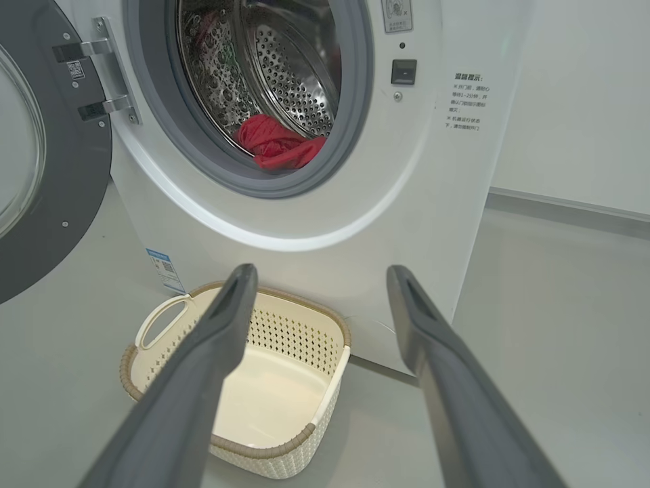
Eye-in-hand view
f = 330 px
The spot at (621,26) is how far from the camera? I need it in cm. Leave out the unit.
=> 66.4
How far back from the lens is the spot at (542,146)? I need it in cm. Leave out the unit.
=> 82.8
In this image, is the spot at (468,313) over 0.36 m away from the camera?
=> yep
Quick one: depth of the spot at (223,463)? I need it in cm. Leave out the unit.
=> 44.2
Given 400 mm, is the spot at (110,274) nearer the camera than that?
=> nope
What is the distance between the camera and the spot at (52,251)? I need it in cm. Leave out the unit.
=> 41.6
